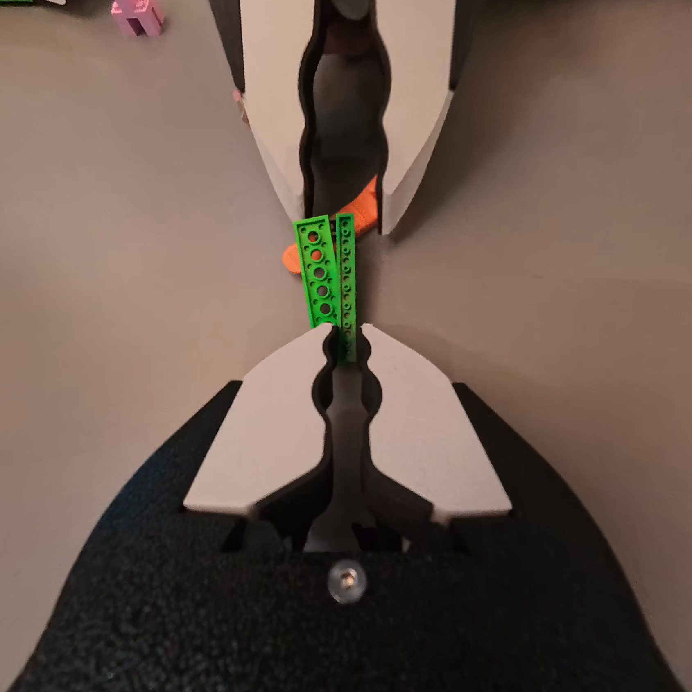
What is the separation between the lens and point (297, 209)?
145 mm

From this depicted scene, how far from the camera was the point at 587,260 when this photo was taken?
150 mm

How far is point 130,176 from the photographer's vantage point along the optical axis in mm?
191

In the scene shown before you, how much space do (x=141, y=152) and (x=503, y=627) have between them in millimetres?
256

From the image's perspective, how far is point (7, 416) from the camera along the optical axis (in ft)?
0.53

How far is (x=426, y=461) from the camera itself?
0.237 feet

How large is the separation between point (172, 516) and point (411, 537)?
0.05 m

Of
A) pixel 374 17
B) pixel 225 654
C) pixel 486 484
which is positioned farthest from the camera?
pixel 374 17

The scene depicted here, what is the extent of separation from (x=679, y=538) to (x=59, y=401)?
269mm

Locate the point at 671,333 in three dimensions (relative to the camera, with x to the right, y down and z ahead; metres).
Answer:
(0.136, -0.005, 0.138)

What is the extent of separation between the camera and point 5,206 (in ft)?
0.64

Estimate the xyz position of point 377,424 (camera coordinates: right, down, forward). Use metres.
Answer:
(0.008, 0.019, 0.081)

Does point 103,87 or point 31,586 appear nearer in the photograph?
point 31,586

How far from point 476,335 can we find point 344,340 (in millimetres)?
59

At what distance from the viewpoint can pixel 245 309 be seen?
16.3 centimetres

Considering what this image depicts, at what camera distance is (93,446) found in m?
0.15

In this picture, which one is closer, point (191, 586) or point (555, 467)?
point (191, 586)
